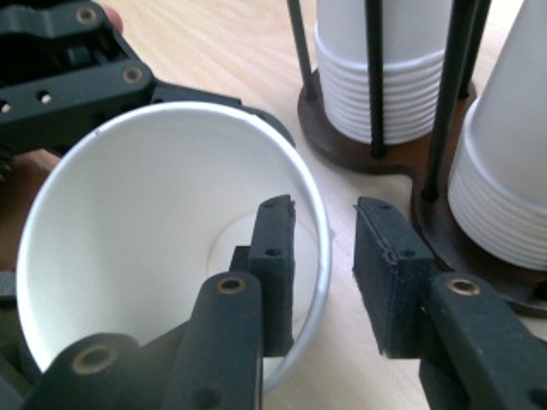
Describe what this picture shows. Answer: Black gripper fingers hold the rim of an open white cup between them, above a light wood surface where stacks of white cups stand in a dark holder.
How much further from the camera does point (x=443, y=212) appear to be than point (x=147, y=89)? Answer: 3 inches
Is the camera closer to point (x=194, y=221) than to the white paper cup at (x=142, y=222)? Answer: No
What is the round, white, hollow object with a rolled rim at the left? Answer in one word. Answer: Cup
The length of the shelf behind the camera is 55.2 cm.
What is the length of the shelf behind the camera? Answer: 55.2 cm
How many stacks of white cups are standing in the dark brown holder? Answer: There are two stacks in view.
how about point (x=23, y=106), is it farther than 2.5 inches from the camera Answer: Yes
